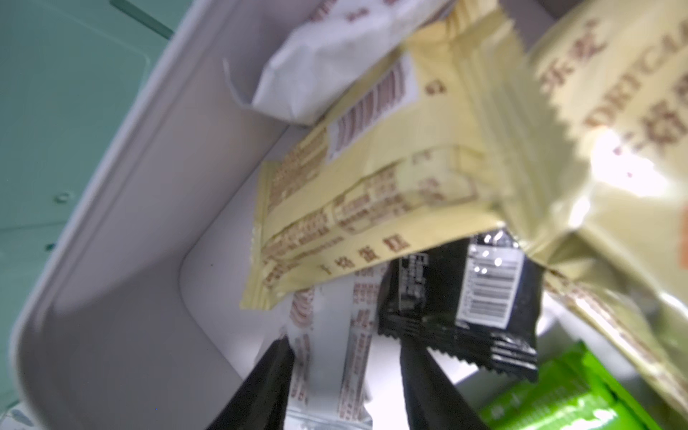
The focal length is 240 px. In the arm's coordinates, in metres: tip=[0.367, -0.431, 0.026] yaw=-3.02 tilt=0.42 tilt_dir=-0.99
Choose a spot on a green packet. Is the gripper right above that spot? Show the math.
Green packet: pixel (577, 397)
Going straight down, the gripper lands at: (343, 351)
Offset right in the picture ≈ 0.079 m
Offset up in the picture ≈ -0.005 m
Picture right, in the arm's axes = (cos(yaw), sin(yaw)) = (cos(-3.02), sin(-3.02)) = (-0.993, -0.121)
Picture up, in the arm's axes = (-sin(yaw), cos(yaw)) = (0.121, -0.993)
Move = offset right × picture right + offset up × picture up = 0.079 × (-0.993, -0.121) + (-0.005) × (0.121, -0.993) = (-0.079, -0.005) m
Goal = tip + move = (0.367, -0.431) + (-0.079, -0.005) = (0.288, -0.436) m
Length of the move = √((-0.079)² + (-0.005)²) = 0.079 m
Lined up (within 0.02 m)? 0.079 ≥ 0.02, so no
